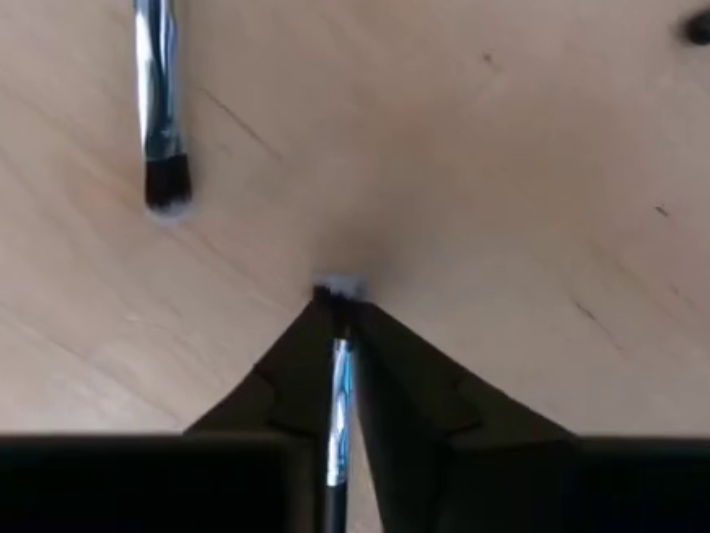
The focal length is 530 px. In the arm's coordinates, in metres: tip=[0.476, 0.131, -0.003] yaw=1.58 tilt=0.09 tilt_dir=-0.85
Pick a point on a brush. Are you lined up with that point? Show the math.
Brush: pixel (166, 171)
Spot straight below the gripper: (348, 313)
Gap right in the image ≈ -0.035 m
Gap up in the image ≈ 0.032 m
Image right, in the arm's axes = (cos(yaw), sin(yaw)) = (cos(1.58), sin(1.58)) = (-0.009, 1.000)
Image up, in the arm's axes = (-sin(yaw), cos(yaw)) = (-1.000, -0.009)
Move = gap right * image right + gap up * image up = -0.035 * (-0.009, 1.000) + 0.032 * (-1.000, -0.009) = (-0.032, -0.035) m
Target = tip + move = (0.476, 0.131) + (-0.032, -0.035) = (0.444, 0.096) m
Length of the move = sqrt((-0.032)^2 + (-0.035)^2) = 0.047 m
Lined up (within 0.02 m)? 0.047 >= 0.02, so no
